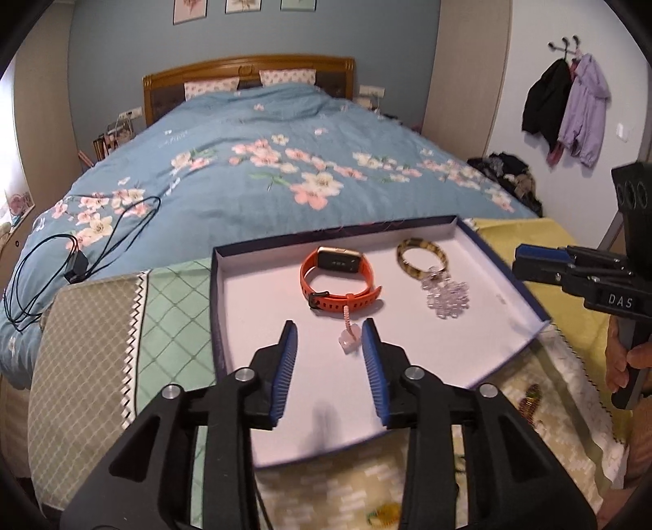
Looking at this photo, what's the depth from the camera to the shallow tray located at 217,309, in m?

0.183 m

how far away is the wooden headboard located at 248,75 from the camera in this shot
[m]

1.500 m

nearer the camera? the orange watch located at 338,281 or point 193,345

point 193,345

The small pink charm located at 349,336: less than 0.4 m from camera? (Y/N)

Y

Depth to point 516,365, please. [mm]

175 mm

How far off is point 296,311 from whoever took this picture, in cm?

20.9 cm

